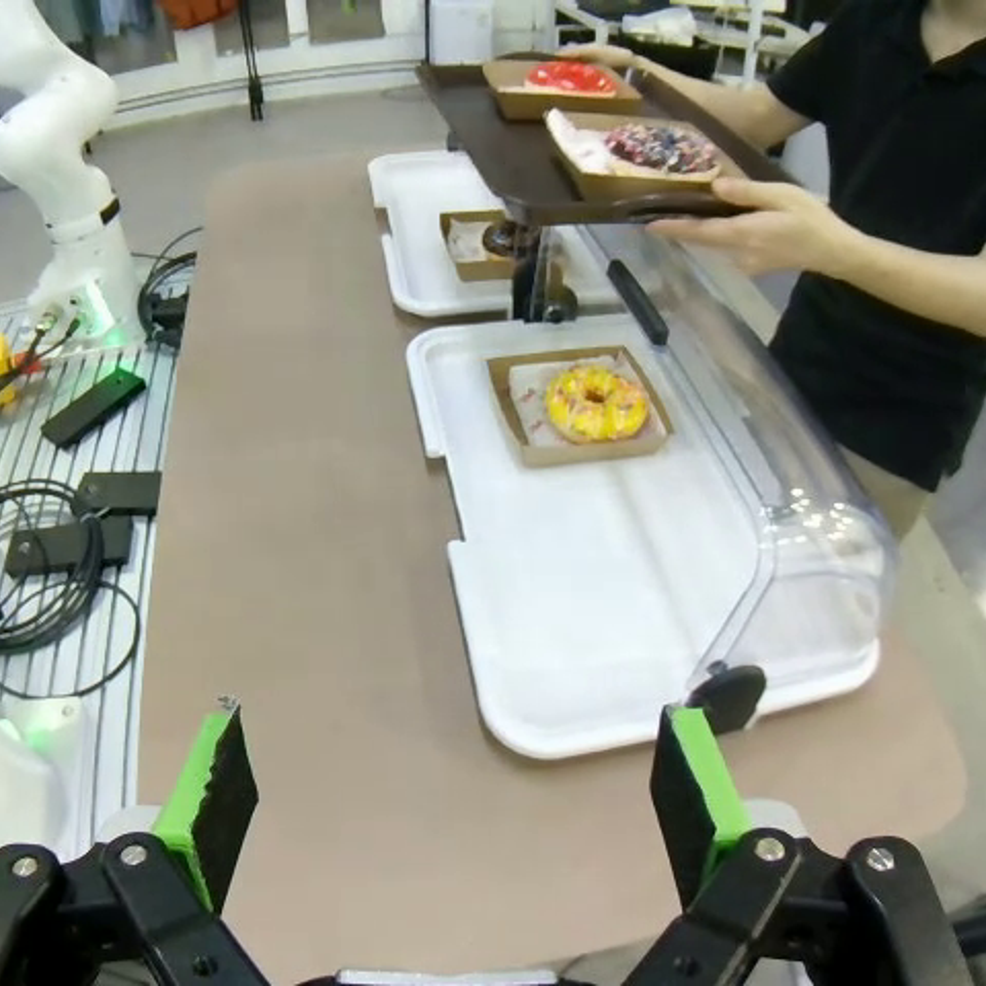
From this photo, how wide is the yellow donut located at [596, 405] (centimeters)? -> 9.2 cm
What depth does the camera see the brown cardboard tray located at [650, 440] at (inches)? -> 24.8 in
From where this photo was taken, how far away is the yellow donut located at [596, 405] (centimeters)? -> 64.9 cm
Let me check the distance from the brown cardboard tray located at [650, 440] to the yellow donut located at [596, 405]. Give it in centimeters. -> 5.8 cm
